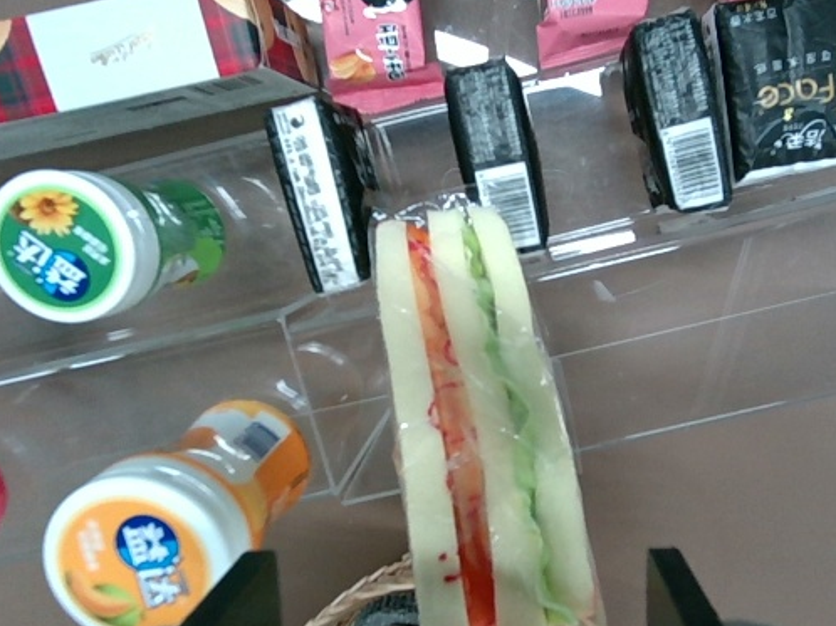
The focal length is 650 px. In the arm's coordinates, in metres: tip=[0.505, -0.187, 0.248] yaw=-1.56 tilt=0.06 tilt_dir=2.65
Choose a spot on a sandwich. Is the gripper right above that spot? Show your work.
Sandwich: pixel (479, 435)
Going straight down, the gripper lands at: (475, 518)
Gap right in the picture ≈ 0.000 m
Gap up in the picture ≈ 0.018 m
Picture right, in the arm's axes = (cos(yaw), sin(yaw)) = (cos(-1.56), sin(-1.56)) = (0.011, -1.000)
Picture up, in the arm's axes = (-sin(yaw), cos(yaw)) = (1.000, 0.011)
Move = gap right × picture right + gap up × picture up = 0.000 × (0.011, -1.000) + 0.018 × (1.000, 0.011) = (0.018, 0.000) m
Goal = tip + move = (0.505, -0.187) + (0.018, 0.000) = (0.523, -0.187) m
Distance to move = √(0.018² + 0.000²) = 0.018 m
Lined up (within 0.02 m)? 0.018 < 0.02, so yes
